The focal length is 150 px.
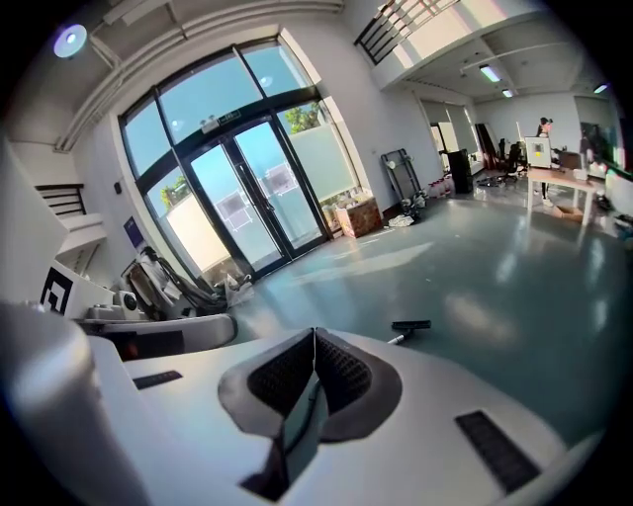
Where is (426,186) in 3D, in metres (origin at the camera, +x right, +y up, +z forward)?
(2.419, 1.520, 2.639)

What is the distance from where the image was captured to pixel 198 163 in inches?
68.90

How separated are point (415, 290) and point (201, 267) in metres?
3.07

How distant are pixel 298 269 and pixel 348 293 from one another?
108.1cm

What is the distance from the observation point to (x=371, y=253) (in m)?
1.80

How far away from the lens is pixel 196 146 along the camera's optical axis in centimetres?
163.5

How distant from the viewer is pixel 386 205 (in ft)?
8.41

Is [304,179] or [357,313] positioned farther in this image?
[304,179]

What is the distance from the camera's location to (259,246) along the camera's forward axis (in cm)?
244.7

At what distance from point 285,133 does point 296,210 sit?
1288 millimetres

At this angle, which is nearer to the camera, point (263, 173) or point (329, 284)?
point (329, 284)

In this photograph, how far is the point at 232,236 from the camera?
7.414 ft

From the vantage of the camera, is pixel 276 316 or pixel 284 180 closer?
pixel 276 316

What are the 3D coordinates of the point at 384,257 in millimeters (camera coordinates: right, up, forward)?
(782, -16, 1612)

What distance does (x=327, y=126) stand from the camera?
2.17 m

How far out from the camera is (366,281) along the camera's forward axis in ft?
4.62

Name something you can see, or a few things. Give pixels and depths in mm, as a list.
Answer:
- nozzle [410, 325]: 796 mm

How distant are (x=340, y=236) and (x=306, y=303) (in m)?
1.57
